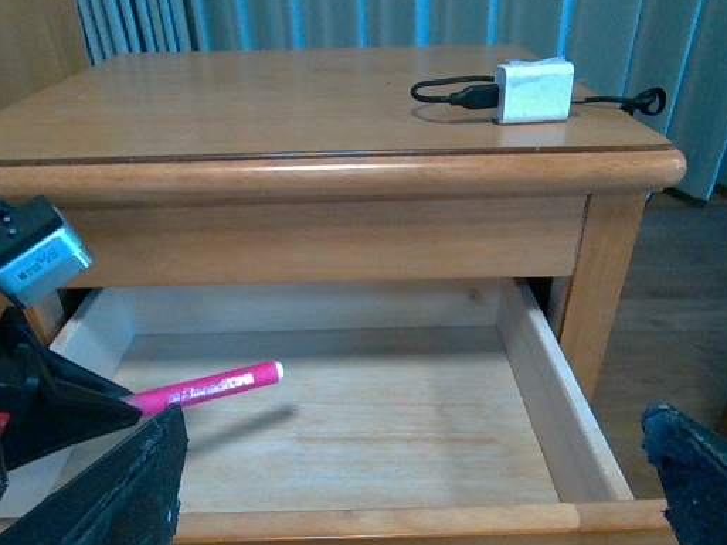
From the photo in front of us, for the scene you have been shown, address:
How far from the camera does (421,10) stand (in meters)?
1.288

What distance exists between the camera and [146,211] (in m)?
0.350

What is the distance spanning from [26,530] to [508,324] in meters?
0.439

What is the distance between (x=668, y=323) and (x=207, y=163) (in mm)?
1106

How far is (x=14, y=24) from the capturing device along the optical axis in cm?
126.5

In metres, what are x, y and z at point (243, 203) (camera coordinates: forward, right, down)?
(0.344, -0.073, -0.042)

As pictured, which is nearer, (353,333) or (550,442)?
(550,442)

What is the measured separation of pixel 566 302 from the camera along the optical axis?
39.7 centimetres

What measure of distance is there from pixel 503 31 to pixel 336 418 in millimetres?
1215

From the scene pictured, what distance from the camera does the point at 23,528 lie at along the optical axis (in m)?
0.069

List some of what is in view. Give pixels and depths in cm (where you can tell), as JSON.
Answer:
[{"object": "black cable", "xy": [478, 96]}, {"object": "marker", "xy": [207, 389], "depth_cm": 34.9}, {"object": "drawer", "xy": [335, 520], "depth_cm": 22.7}]

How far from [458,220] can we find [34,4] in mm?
1296

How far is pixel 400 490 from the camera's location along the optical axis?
0.363 meters

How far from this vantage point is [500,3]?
132.5 cm

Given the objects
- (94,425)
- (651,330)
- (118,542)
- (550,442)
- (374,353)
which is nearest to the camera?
(118,542)

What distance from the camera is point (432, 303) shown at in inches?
19.77

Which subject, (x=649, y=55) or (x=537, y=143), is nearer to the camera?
(x=537, y=143)

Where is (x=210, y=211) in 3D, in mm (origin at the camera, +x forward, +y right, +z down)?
(351, -95, -38)
